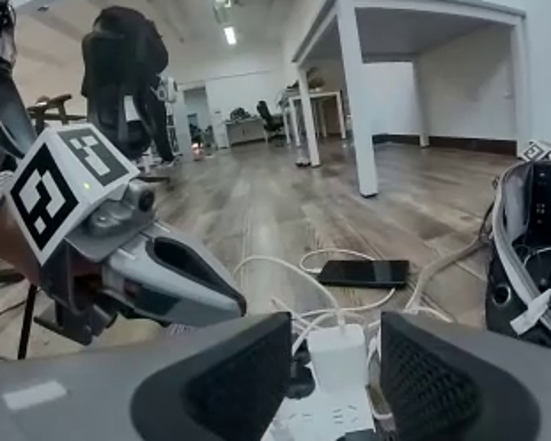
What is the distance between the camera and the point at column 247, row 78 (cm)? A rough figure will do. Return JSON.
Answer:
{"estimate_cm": 527}
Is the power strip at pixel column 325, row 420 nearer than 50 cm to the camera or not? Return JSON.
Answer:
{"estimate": true}
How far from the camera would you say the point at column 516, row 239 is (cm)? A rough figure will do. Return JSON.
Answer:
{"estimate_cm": 38}
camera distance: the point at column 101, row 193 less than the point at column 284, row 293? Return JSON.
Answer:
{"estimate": true}
